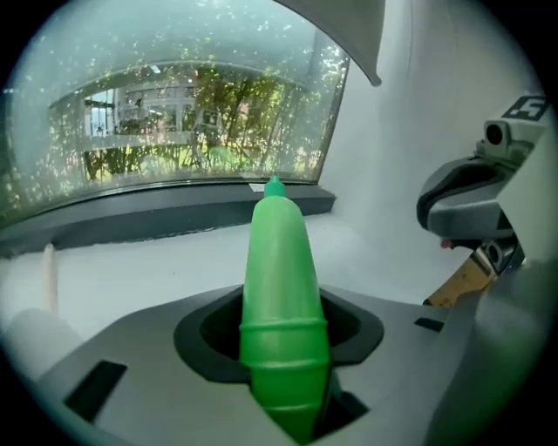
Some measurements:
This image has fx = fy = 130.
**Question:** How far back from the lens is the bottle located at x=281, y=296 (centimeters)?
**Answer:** Approximately 8.3 cm.

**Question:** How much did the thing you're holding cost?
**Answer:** I can't tell from the photo.

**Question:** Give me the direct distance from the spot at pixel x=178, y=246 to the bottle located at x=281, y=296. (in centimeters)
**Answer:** Around 16.2 cm, point to point.

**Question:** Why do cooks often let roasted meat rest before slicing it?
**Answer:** So it keeps more of its juices.

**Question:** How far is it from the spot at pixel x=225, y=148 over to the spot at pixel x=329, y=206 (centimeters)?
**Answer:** My estimate is 26.5 cm.

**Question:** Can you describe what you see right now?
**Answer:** I see a green bottle with a pointed tip in front of my gripper, with a white surface and wall behind it and a window looking out on greenery and a building.

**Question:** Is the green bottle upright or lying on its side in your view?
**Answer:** It looks upright.

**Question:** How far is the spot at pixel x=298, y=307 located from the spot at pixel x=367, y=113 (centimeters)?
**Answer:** approx 36.2 cm

